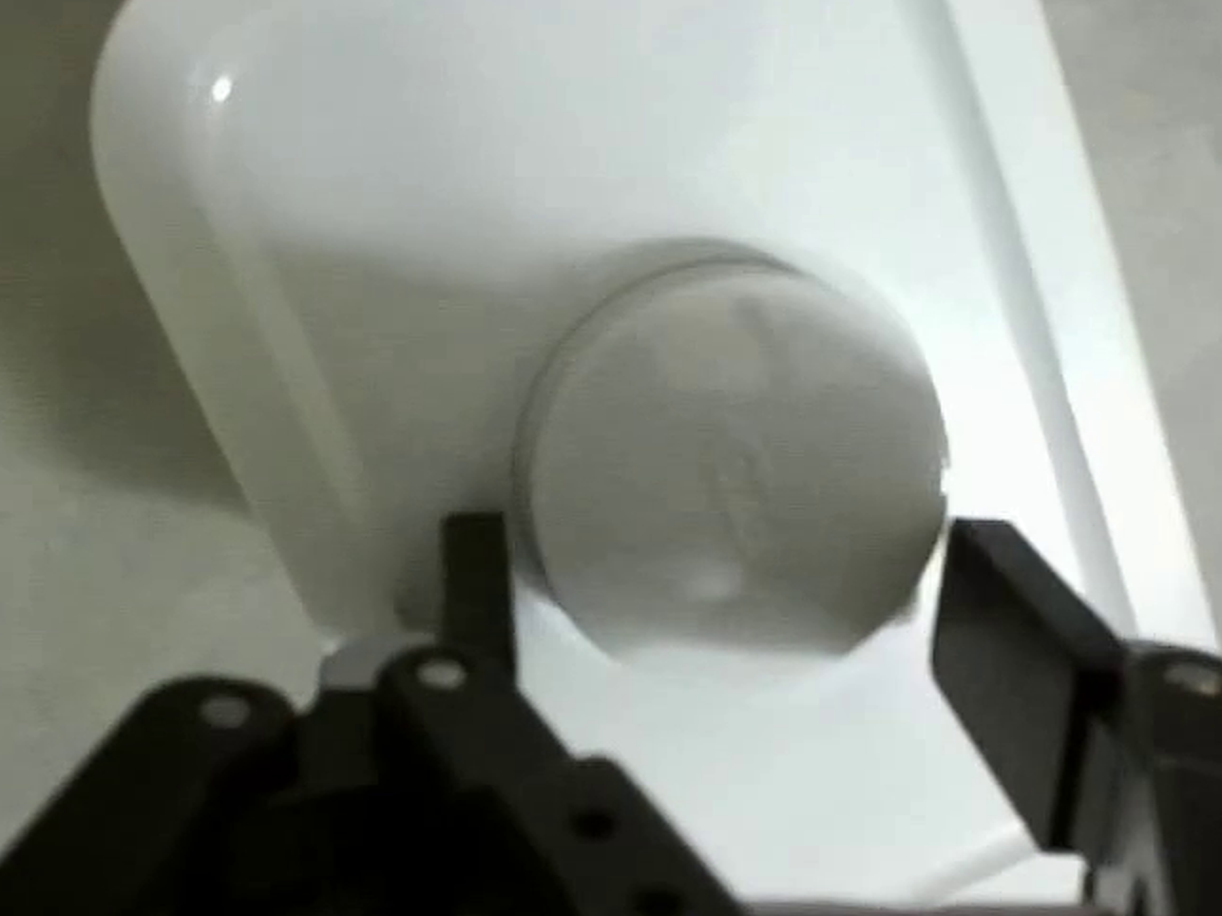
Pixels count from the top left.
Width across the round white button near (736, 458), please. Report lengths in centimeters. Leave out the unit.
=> 4.9
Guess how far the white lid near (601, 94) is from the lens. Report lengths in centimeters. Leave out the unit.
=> 15.7
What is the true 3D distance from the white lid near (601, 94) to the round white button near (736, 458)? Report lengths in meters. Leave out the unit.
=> 0.044
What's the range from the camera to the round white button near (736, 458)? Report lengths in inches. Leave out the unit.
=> 6.3
